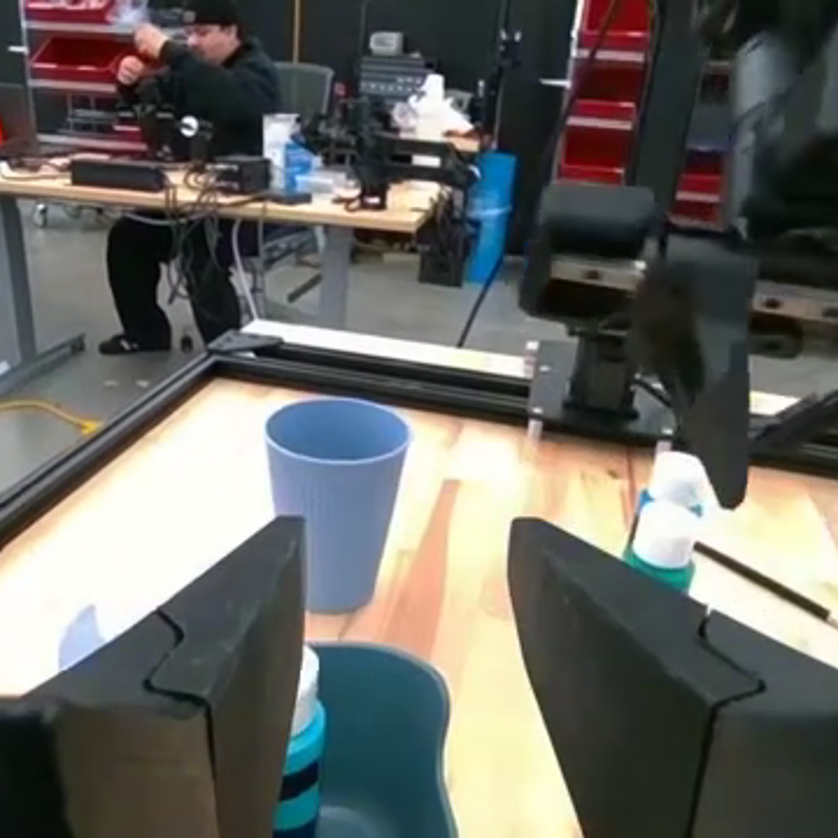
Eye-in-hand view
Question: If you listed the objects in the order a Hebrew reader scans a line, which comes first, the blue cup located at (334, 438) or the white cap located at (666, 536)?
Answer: the white cap

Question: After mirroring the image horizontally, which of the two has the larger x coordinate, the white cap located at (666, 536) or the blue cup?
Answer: the blue cup

